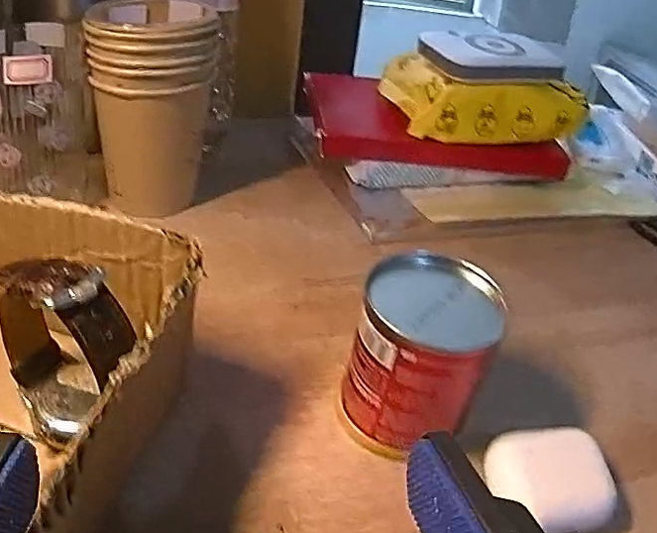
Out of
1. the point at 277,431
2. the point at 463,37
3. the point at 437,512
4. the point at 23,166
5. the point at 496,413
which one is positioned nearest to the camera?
the point at 437,512

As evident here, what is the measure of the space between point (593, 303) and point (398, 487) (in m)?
0.181

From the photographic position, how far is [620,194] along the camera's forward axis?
0.427 meters

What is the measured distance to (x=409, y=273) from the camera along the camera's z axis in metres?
0.228

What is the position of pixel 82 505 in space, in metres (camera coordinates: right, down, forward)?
(-0.067, 0.068, 0.152)

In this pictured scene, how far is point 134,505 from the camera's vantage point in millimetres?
198

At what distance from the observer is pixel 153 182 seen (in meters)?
0.329

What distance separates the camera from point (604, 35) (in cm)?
218.6

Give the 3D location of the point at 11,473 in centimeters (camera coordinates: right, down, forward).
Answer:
(-5.5, 3.7, 9.3)

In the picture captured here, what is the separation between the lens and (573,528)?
20.2cm

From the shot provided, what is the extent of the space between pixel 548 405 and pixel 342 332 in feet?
0.345

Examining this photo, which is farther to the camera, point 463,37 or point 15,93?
point 463,37

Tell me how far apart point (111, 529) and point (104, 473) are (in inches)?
1.54

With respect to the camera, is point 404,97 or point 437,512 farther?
point 404,97

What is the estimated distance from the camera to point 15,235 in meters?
0.228

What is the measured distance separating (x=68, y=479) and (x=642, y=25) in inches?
106.23

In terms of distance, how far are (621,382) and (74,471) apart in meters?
0.262

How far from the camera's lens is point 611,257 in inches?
14.91

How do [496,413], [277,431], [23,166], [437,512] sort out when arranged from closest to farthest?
[437,512] < [277,431] < [496,413] < [23,166]

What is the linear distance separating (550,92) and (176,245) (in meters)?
0.295

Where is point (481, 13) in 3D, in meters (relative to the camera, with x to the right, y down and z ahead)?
(0.611, -0.953, 2.148)

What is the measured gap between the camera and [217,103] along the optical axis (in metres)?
0.377

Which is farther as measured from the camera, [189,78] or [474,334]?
[189,78]
